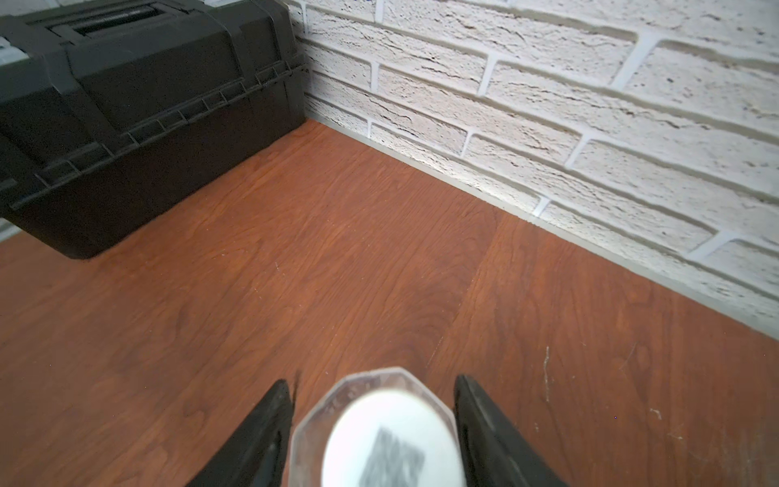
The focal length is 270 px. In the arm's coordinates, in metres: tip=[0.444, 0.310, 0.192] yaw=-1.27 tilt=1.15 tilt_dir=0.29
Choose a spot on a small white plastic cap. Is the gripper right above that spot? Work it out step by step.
Small white plastic cap: pixel (392, 439)
Spot straight below the gripper: (377, 395)
Error right in the image ~ 0.003 m
Error up in the image ~ -0.014 m
Image right, in the arm's axes = (cos(yaw), sin(yaw)) = (cos(-1.27), sin(-1.27)) = (0.296, -0.955)
Image up, in the arm's axes = (-sin(yaw), cos(yaw)) = (0.955, 0.296)
Move = error right * image right + error up * image up = 0.003 * (0.296, -0.955) + (-0.014) * (0.955, 0.296) = (-0.012, -0.007) m
New position = tip + move = (0.444, 0.310) + (-0.012, -0.007) = (0.432, 0.303) m
Length of the move = sqrt((-0.012)**2 + (-0.007)**2) = 0.014 m
Lined up (within 0.02 m)? 0.014 < 0.02, so yes
